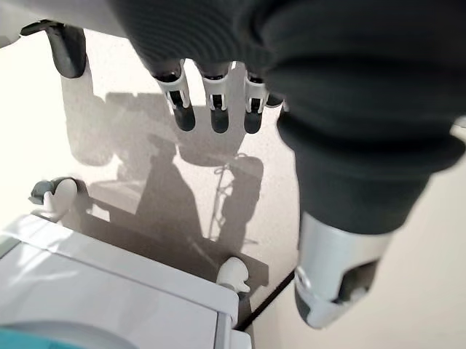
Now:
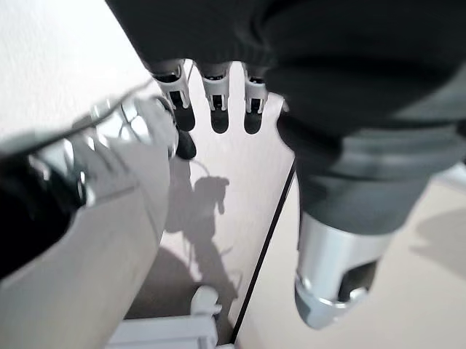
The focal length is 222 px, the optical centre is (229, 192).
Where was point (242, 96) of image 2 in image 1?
hidden
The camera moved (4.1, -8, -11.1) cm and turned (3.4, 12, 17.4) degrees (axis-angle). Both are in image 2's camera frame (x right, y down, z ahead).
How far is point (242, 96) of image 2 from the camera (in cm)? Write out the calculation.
Same point in image 1: hidden, so can't triangulate
Estimated depth ≈ 68.0 cm
